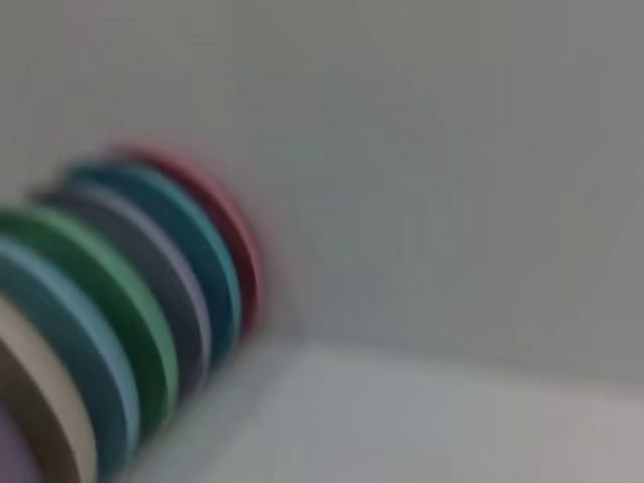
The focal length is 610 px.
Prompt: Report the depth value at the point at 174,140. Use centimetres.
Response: It's about 45.0 cm away.

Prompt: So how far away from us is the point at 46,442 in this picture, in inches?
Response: It's about 12.2 in away.

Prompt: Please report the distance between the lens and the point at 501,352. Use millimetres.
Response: Maybe 423 mm.

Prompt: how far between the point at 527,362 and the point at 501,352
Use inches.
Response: They're about 0.7 in apart.

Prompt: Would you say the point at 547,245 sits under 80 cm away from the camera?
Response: yes

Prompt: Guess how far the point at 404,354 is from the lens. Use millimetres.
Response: 461 mm.

